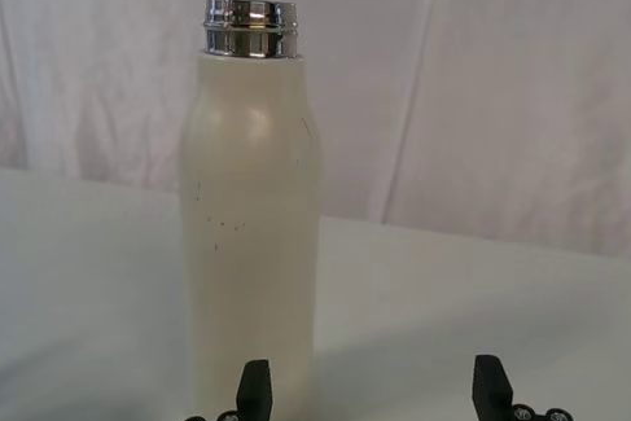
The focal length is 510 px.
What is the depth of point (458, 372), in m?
0.345
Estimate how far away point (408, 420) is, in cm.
30.2
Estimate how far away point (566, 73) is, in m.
0.523
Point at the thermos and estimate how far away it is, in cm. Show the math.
Pixel: (250, 248)
Opposite edges: (183, 224), (319, 224)
Span in pixels = 319 - 183 = 136 px
Real span ≈ 6.4 cm
Distance from the camera = focal length × real span / span in pixels = 510 × 6.4 / 136 = 24.0 cm
